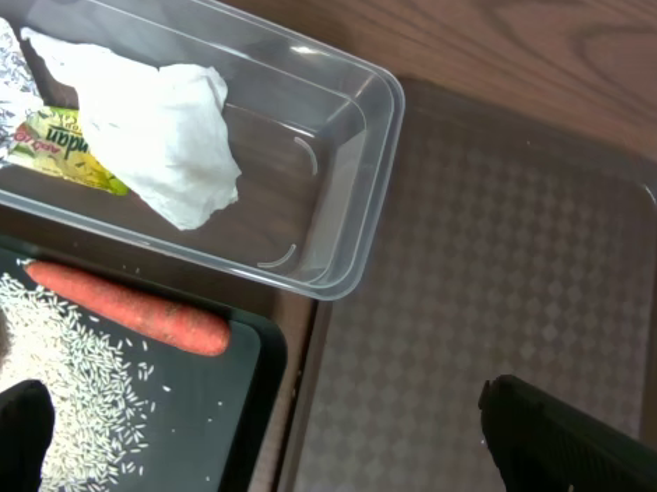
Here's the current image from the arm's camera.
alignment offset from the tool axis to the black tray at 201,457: 44 mm left and 191 mm down
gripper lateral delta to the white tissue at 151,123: 75 mm left
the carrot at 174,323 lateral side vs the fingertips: left
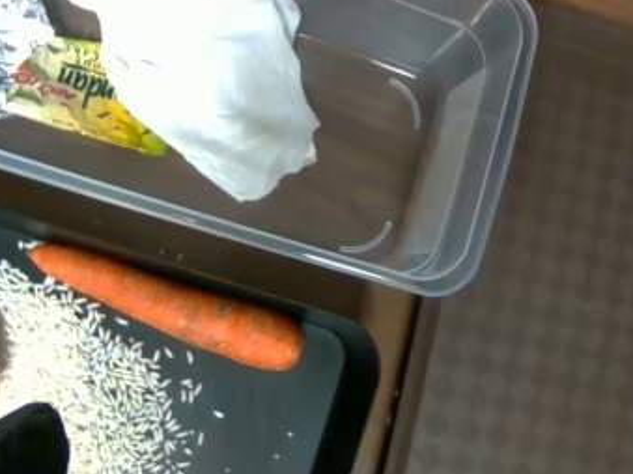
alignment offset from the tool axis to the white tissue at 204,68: 72 mm left and 9 mm up
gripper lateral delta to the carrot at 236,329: 55 mm left
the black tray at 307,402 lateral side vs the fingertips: left
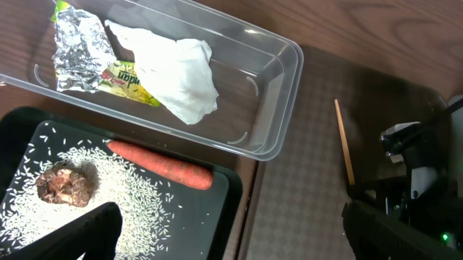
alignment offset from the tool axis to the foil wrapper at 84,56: 180 mm left and 28 mm up
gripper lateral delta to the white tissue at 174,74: 72 mm left
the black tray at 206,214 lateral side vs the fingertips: left
